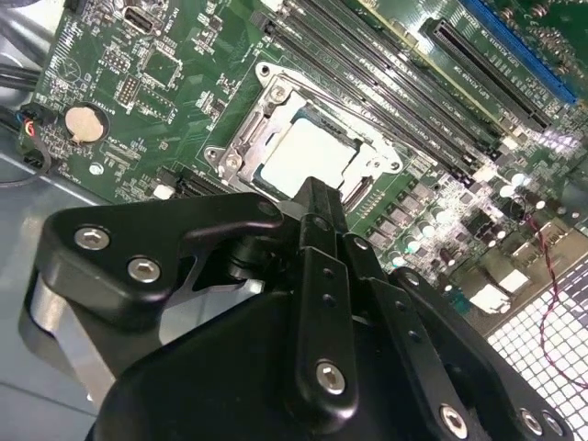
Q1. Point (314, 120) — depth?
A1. Maybe 20.7 cm.

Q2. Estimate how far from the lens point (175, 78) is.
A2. Its depth is about 19.7 cm.

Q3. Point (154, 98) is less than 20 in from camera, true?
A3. Yes

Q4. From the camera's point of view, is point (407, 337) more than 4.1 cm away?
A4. Yes

